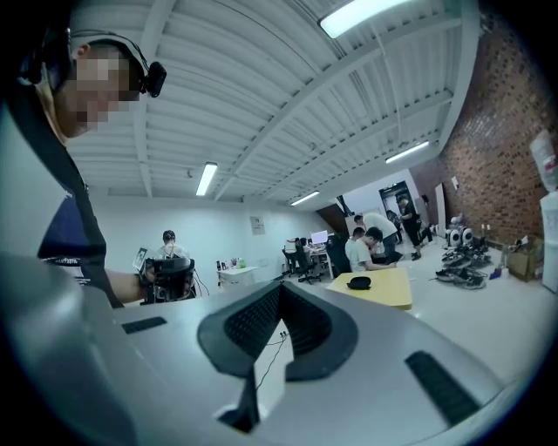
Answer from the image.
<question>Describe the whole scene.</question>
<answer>This is a wide fisheye view of a bright indoor workspace with a white ribbed ceiling and strip lights. The gripper's dark jaws fill the lower middle, and a person wearing head-mounted gear stands close by on the left. Further back, several people are gathered near a yellow-topped table, with desks, chairs and a cluster of shoes on the floor around the room.</answer>
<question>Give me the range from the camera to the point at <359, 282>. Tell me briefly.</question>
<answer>The point at <359, 282> sits about 0.82 m away.</answer>
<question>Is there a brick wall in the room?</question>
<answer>Yes, on the right.</answer>
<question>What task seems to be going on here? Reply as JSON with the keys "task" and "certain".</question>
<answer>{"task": "a person wearing head-mounted gear seems to be using or testing gripper equipment in a shared workspace", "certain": false}</answer>
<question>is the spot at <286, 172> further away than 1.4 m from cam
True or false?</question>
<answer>true</answer>
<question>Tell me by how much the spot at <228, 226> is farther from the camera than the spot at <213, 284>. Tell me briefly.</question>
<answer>0.76 m more distance.</answer>
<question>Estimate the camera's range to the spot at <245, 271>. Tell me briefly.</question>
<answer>That's 2.51 m.</answer>
